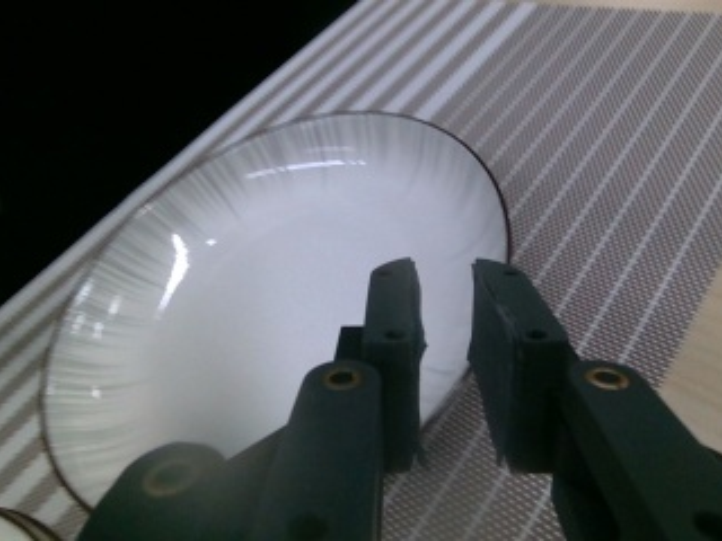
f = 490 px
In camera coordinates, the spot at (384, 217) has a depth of 22 cm.
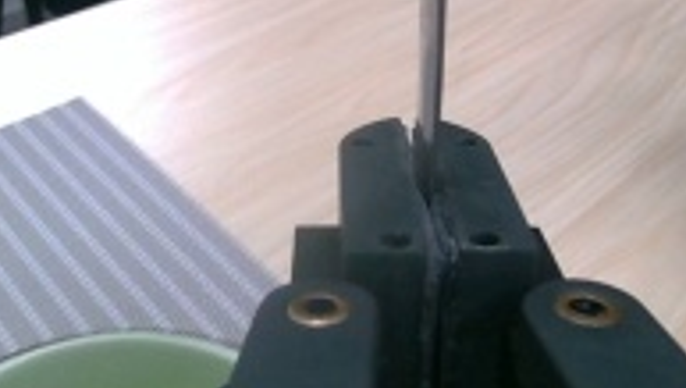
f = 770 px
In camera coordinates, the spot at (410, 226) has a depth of 8 cm.
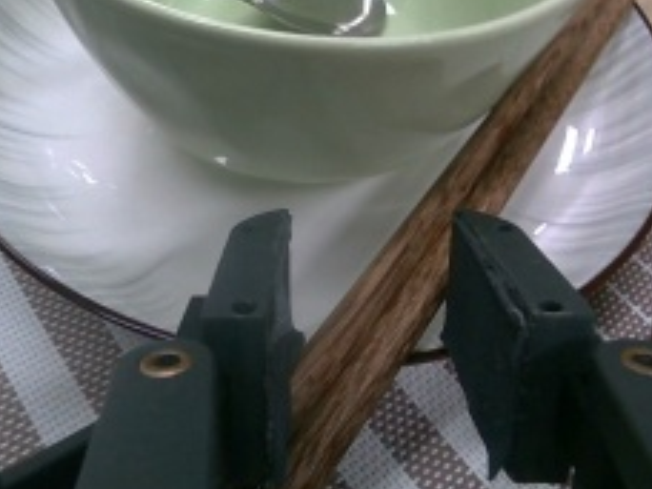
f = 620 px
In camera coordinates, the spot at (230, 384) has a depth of 7 cm.
